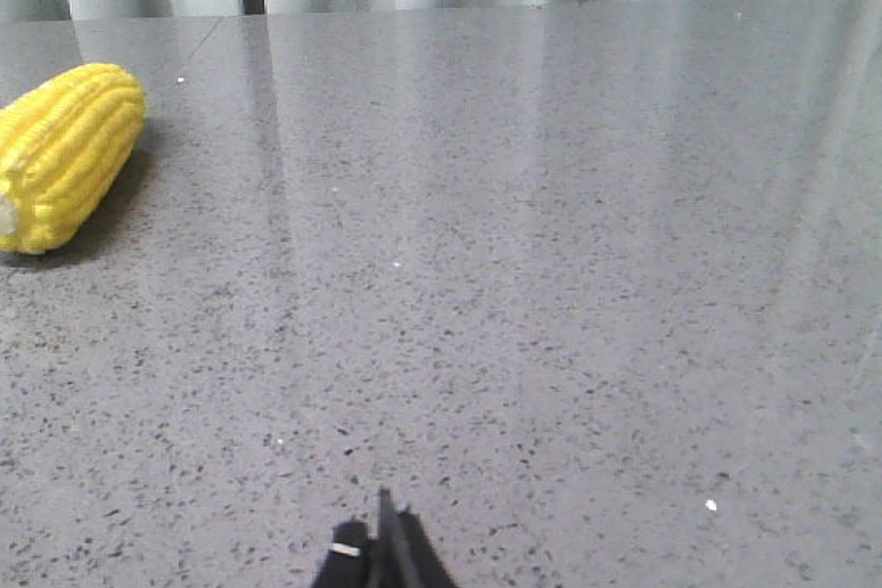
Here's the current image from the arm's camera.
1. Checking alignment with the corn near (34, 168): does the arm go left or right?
left
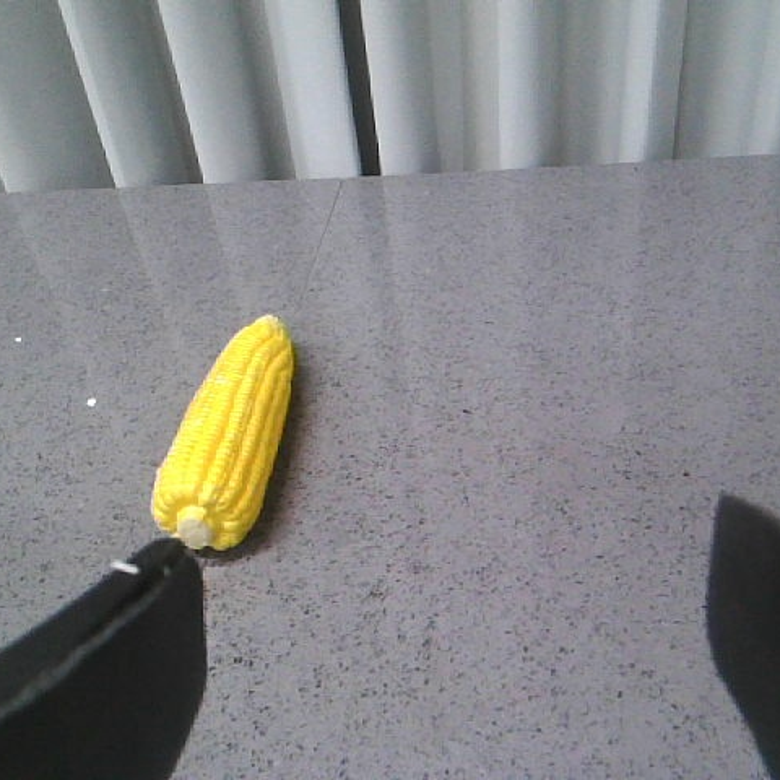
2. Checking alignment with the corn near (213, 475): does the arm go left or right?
left
